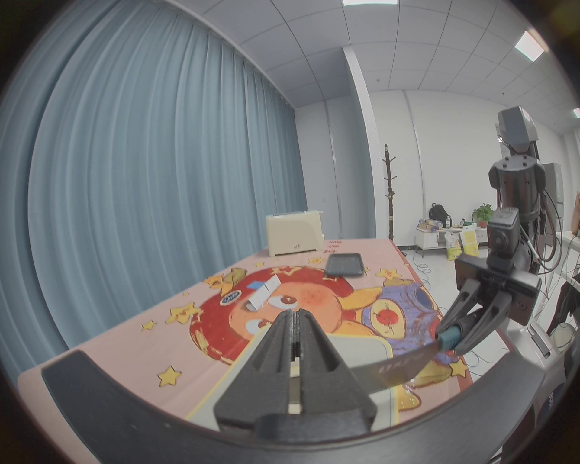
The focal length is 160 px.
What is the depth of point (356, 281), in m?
0.35
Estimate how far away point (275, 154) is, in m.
1.95
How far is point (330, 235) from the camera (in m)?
2.93
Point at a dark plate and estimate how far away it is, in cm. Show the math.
Location: (345, 263)
Edge pixels: (325, 265), (363, 265)
Apparent size = 363 − 325 = 38 px
Actual size ≈ 11.1 cm
Distance from the camera = focal length × actual size ÷ apparent size = 160 × 11.1 ÷ 38 = 46.7 cm
